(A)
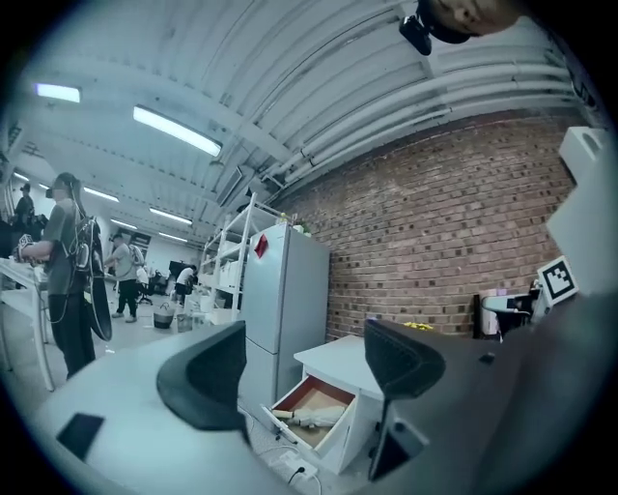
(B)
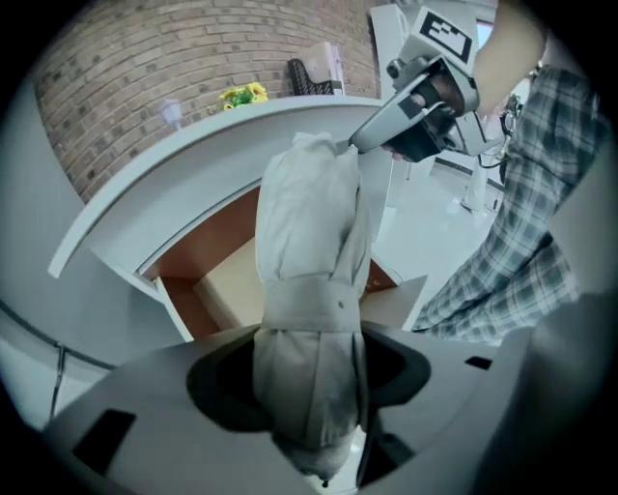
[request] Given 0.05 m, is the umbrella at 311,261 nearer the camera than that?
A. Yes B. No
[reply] B
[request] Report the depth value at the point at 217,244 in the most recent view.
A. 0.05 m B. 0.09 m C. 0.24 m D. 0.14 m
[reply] C
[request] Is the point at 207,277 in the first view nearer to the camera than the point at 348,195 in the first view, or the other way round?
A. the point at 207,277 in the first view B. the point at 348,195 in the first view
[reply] B
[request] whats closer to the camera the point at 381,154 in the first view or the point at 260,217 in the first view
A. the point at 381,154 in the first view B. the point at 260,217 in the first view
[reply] A
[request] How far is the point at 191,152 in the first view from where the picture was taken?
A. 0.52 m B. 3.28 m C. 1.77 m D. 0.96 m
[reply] C
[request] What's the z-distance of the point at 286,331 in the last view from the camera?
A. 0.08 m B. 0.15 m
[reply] A
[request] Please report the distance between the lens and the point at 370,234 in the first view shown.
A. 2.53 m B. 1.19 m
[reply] B
